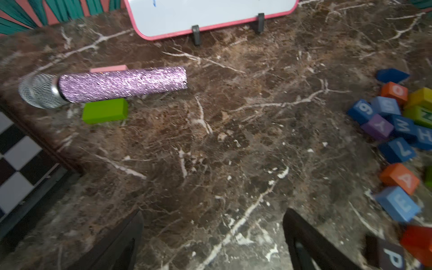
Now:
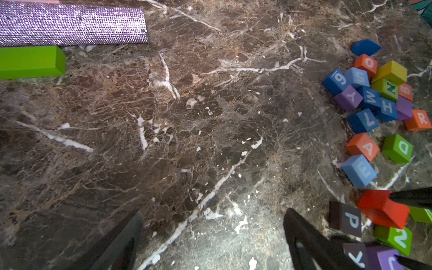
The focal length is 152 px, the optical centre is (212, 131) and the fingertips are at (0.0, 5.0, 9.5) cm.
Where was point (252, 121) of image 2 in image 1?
[277, 152]
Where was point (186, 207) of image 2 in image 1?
[220, 231]
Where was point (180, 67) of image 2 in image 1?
[212, 106]
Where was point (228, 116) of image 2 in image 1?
[255, 148]
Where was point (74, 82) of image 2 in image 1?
[133, 123]
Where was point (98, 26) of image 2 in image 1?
[153, 82]
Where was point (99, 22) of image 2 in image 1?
[153, 80]
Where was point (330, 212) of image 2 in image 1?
[367, 247]
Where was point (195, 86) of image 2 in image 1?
[225, 122]
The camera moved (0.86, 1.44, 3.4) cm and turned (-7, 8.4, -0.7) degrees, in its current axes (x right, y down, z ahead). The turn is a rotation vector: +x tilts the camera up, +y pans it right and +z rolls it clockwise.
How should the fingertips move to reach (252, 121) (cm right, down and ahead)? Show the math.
Match in image 1: (277, 152)
Lens distortion: small, but non-square pixels can throw off triangulation
Estimated depth ~ 20.9 cm
Right of the camera ~ 5.5 cm
Down from the camera ~ -1.2 cm
Offset = (right, down, depth) - fingertips = (5.5, -1.2, 20.9) - (0.0, 5.0, 9.5) = (5.5, -6.2, 11.4) cm
If I closed now, would that point be between the fingertips? no
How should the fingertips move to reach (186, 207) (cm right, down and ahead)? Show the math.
Match in image 1: (220, 231)
Lens distortion: small
Without the rotation = (220, 231) rotated by (7, -8.4, 0.7) degrees = (197, 206)
Disparity in x = 197 - 186 = 11 px
Pixels from centre = 197 - 212 = -15 px
Depth = (focal length * move right - pixels from centre * move ahead) / disparity = (152 * 0.86 - (-15) * 3.4) / 11 = (130.72 - (-51)) / 11 = 181.72 / 11 = 16.5 cm
Right of the camera ~ -2.8 cm
Down from the camera ~ 7.8 cm
Offset = (right, down, depth) - fingertips = (-2.8, 7.8, 16.5) - (0.0, 5.0, 9.5) = (-2.8, 2.8, 7.0) cm
If I closed now, would that point be between the fingertips? no
